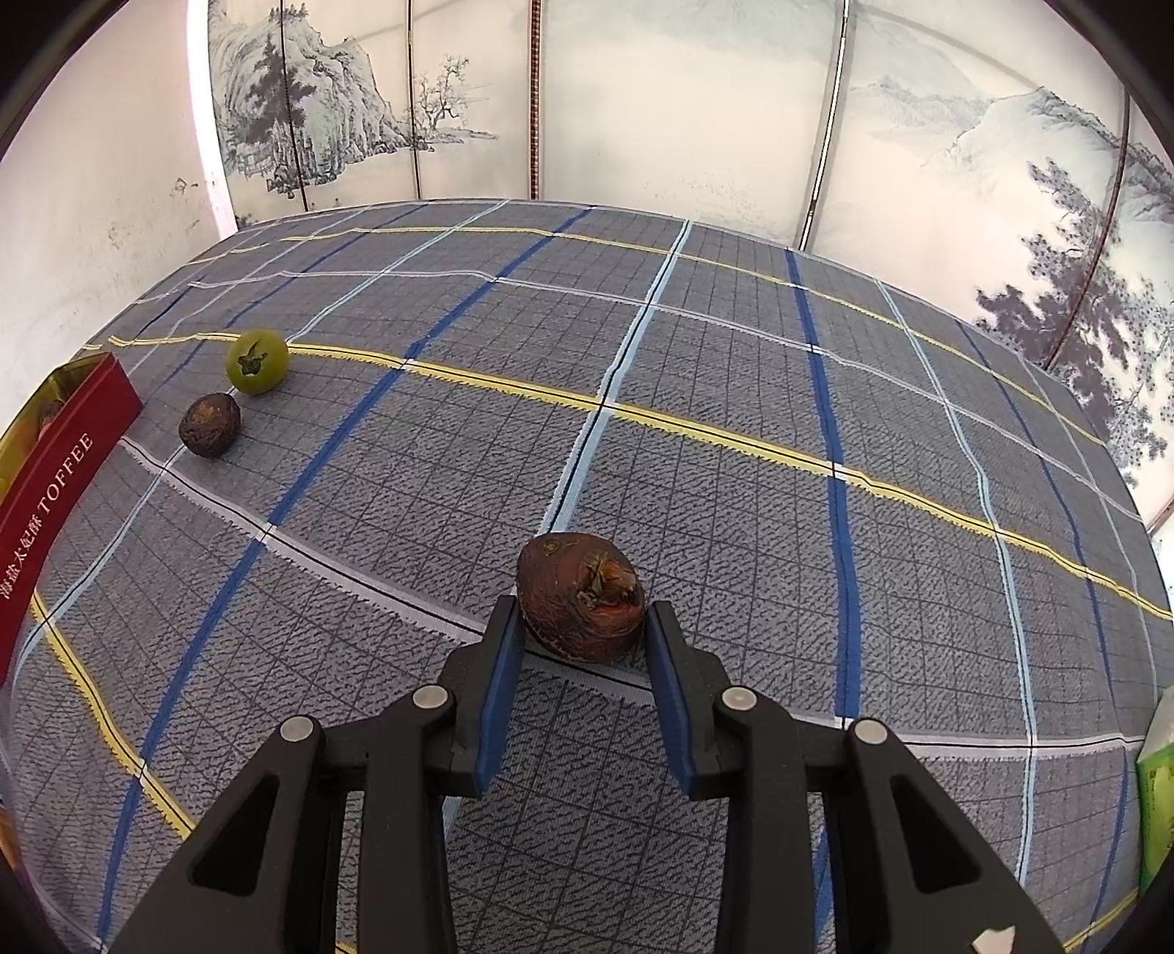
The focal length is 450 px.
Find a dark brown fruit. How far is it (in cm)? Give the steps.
Position in the image: (581, 596)
Endpoints: (517, 597), (646, 597)
Size in the image = 646 − 517 = 129 px
True size ≈ 3.3 cm
Distance = focal length × true size / size in the image = 450 × 3.3 / 129 = 11.5 cm
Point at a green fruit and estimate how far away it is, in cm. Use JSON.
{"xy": [254, 362], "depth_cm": 18.0}
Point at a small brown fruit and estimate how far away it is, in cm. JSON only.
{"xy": [210, 425], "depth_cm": 15.8}
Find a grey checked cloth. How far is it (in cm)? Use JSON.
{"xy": [734, 353], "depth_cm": 23.0}
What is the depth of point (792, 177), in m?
0.539
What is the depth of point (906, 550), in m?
0.149
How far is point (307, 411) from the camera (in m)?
0.188
